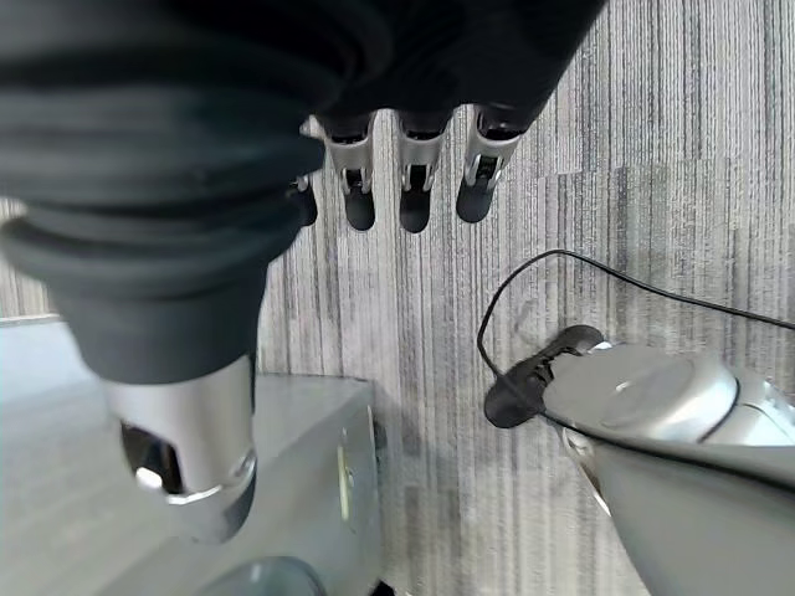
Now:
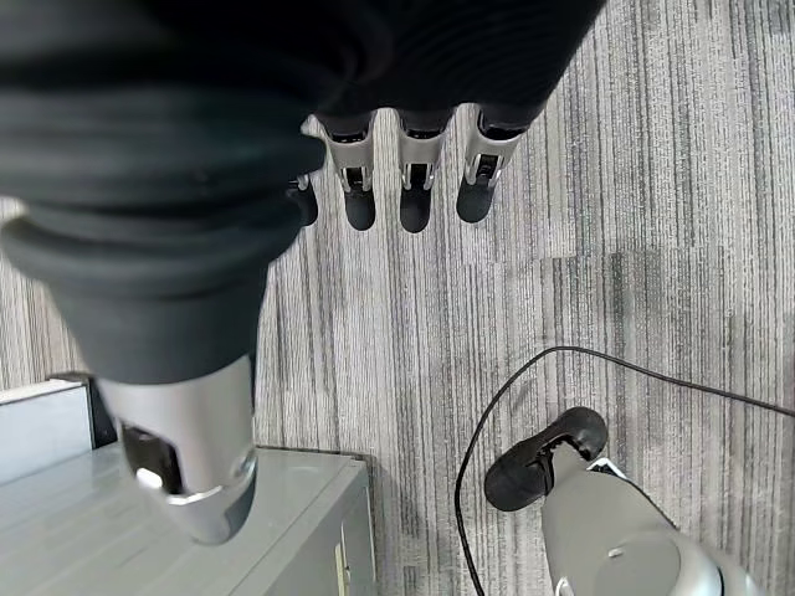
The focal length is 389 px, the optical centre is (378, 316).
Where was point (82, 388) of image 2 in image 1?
hidden
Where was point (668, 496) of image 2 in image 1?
hidden
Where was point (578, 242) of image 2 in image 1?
[584, 158]
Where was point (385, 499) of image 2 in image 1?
[387, 421]
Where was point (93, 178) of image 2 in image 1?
on the gripper
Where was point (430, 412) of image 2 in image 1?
[432, 335]
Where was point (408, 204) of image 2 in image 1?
on the gripper
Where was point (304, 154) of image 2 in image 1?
on the gripper
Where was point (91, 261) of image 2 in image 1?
on the gripper
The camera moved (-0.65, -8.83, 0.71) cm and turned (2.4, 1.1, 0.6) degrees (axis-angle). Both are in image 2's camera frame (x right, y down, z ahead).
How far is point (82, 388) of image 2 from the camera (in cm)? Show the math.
Same point in image 1: hidden, so can't triangulate
Depth by eye ≈ 64.7 cm
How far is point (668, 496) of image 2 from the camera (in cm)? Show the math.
Same point in image 1: hidden, so can't triangulate
Depth by eye ≈ 49.7 cm
